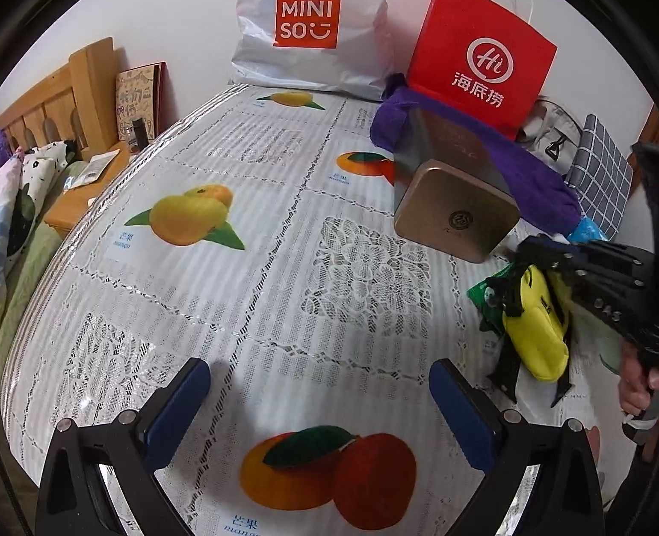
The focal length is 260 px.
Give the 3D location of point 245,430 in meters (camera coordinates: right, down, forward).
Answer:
(-0.037, 0.072, 0.096)

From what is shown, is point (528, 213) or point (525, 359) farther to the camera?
point (528, 213)

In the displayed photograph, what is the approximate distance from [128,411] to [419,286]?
166mm

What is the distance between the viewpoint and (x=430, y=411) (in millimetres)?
116

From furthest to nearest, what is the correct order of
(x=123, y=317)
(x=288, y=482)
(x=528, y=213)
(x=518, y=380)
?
(x=528, y=213) > (x=518, y=380) > (x=123, y=317) > (x=288, y=482)

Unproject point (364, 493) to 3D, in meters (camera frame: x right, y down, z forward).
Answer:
(0.017, 0.103, 0.088)

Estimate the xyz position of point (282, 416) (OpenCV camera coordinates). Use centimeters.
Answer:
(-2.1, 6.7, 10.4)

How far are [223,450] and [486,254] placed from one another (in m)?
0.21

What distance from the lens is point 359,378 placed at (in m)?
0.12

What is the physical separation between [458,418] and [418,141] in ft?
0.56

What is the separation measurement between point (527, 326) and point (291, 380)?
0.437 ft

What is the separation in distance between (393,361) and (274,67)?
0.40 metres

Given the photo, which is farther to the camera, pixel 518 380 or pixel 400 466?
pixel 518 380

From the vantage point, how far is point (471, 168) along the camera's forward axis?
0.15 metres

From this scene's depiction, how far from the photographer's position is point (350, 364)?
12.4cm

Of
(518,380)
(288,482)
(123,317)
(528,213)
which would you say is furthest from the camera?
(528,213)

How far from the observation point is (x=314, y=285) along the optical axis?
14.6cm

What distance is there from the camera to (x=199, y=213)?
16.1cm

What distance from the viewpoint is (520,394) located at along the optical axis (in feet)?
0.42

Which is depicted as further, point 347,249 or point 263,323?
point 347,249

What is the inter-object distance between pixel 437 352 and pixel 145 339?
0.524ft

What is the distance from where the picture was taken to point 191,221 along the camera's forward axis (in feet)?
0.51

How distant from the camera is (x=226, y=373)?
0.11m
